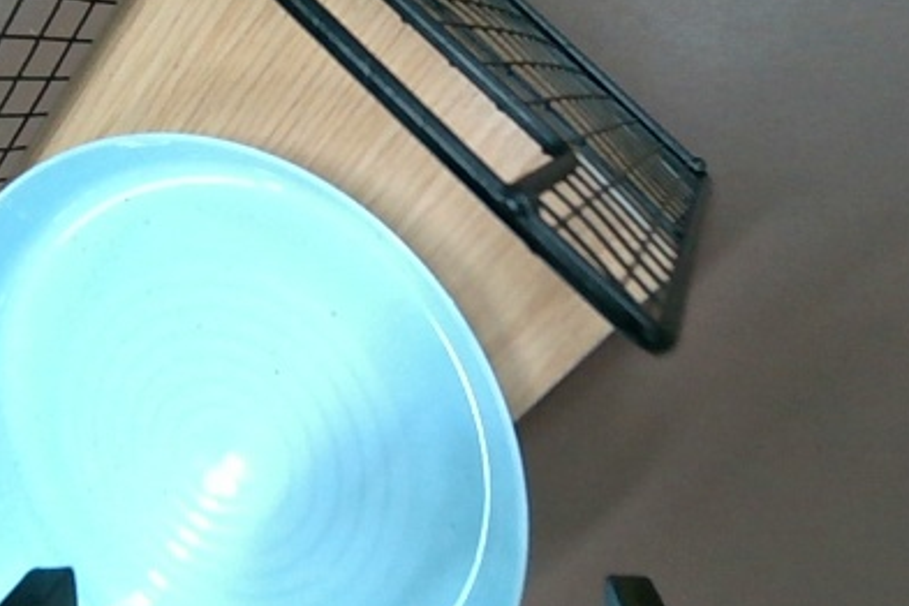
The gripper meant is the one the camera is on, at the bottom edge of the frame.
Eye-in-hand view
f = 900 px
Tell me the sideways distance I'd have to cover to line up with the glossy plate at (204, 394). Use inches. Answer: Looks like 1.8 inches left.
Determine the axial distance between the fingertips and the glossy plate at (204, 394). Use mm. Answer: The glossy plate at (204, 394) is 92 millimeters ahead.
